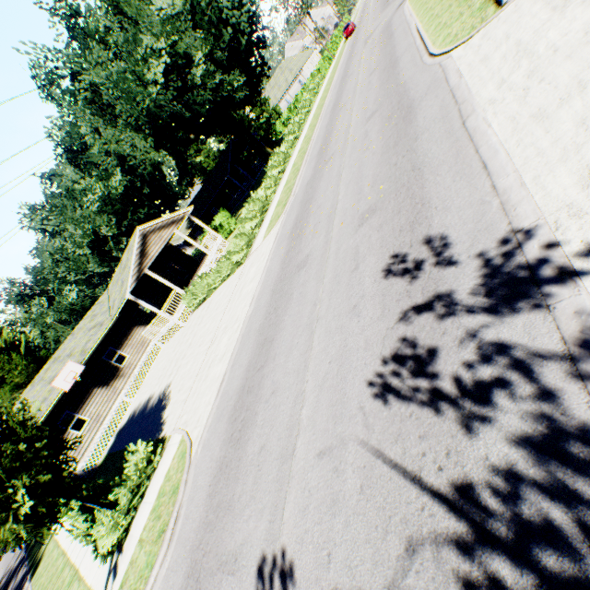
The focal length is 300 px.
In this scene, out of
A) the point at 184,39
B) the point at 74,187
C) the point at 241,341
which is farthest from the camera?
the point at 74,187

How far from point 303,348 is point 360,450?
306 cm

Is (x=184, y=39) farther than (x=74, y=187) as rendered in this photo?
No

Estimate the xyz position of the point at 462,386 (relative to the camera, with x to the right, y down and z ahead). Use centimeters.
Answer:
(207, 114, 366)

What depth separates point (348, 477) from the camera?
167 inches

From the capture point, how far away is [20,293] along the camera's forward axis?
60312 mm

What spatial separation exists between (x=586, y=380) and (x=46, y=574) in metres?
23.0

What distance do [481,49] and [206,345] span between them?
14.8 metres

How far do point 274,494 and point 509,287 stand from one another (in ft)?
16.5

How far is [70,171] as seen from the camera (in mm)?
45125

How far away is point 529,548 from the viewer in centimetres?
249

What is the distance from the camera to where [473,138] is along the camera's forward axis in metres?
6.28

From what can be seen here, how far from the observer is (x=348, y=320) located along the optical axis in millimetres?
6320

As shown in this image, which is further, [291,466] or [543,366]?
[291,466]

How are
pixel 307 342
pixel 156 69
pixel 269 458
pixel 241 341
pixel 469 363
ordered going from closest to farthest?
pixel 469 363
pixel 269 458
pixel 307 342
pixel 241 341
pixel 156 69

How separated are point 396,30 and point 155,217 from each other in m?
42.5

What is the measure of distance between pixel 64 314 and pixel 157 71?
55762 millimetres

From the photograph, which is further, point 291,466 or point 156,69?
point 156,69

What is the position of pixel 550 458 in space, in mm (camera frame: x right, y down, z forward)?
(2327, 1489, 2684)

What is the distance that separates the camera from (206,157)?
59031 millimetres

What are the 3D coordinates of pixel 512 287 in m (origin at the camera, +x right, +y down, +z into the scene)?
(2.82, -0.10, 3.84)

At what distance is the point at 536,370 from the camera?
3.14m

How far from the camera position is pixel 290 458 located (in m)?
5.39
